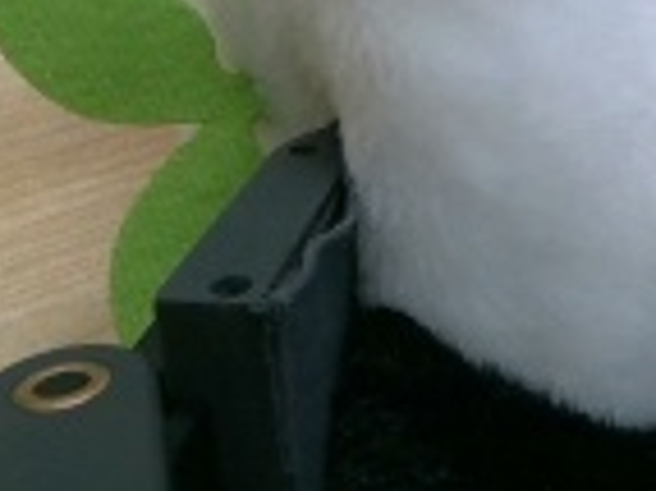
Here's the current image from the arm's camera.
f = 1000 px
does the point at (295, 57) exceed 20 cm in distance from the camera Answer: no
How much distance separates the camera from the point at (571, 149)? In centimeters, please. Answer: 8.2 cm
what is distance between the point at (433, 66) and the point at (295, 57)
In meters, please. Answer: 0.016 m
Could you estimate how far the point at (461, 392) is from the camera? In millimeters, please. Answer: 89 mm
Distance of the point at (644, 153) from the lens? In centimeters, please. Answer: 8.0 cm
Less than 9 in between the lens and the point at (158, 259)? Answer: yes
